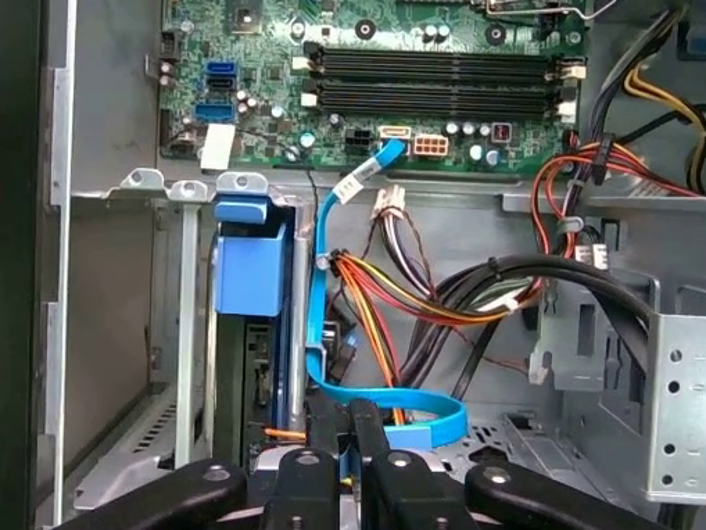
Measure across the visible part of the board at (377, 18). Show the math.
Real size ≈ 24.3 cm
Edge pixels: (164, 11), (582, 25)
Size in pixels = sqrt((582 - 164)^2 + (25 - 11)^2) = 418 px
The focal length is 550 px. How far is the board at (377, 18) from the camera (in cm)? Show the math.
Distance from the camera = focal length * real size / size in pixels = 550 * 24.3 / 418 = 32.0 cm
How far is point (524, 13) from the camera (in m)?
0.304
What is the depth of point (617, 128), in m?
0.320
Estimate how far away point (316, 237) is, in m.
0.271
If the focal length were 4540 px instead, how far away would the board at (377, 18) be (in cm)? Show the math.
Distance from the camera = focal length * real size / size in pixels = 4540 * 24.3 / 418 = 263.9 cm
